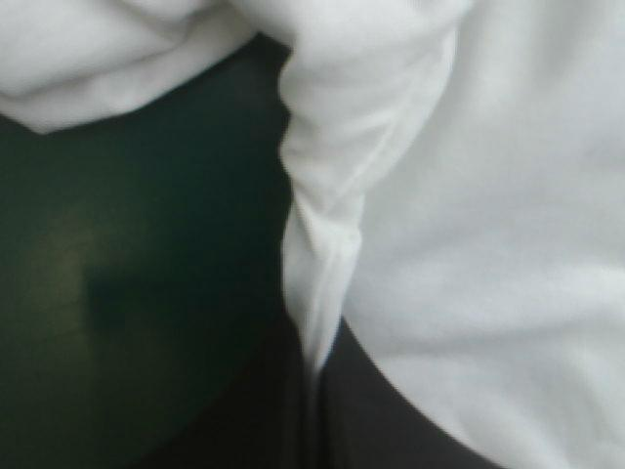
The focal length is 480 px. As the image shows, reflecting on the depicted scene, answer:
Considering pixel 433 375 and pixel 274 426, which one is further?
pixel 433 375

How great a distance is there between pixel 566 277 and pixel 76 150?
13.5cm

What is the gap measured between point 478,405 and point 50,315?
0.389 ft

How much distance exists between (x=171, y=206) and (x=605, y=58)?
0.392 feet

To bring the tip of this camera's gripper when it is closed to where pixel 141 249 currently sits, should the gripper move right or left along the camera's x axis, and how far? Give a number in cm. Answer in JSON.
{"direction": "left", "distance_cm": 4.5}

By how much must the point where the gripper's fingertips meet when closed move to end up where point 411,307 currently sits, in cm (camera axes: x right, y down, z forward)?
(2.6, -0.6, 1.0)

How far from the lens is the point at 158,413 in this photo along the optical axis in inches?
5.24

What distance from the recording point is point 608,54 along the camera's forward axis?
4.99 inches

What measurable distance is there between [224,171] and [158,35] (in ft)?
0.117

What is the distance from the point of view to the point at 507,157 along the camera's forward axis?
0.424ft

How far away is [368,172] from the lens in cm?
12.4

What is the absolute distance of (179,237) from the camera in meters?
0.127

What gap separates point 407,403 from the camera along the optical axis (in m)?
0.076

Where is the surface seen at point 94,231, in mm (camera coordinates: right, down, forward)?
(-55, 5, 125)

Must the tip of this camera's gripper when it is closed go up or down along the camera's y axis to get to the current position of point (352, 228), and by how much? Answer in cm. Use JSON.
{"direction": "up", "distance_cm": 2.7}

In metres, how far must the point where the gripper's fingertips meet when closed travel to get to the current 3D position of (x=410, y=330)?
0.028

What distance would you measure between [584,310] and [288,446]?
10.7 centimetres

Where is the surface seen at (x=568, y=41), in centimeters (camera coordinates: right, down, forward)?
(6.7, -4.4, 12.7)

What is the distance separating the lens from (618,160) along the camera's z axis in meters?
0.132

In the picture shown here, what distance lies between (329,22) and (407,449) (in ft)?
0.291

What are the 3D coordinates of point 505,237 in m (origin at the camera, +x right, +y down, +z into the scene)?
(0.054, 0.008, 0.133)

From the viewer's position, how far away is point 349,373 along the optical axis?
0.084 metres

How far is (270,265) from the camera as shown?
13.0cm

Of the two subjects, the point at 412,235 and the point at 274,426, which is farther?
the point at 412,235

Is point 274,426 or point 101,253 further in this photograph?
point 101,253
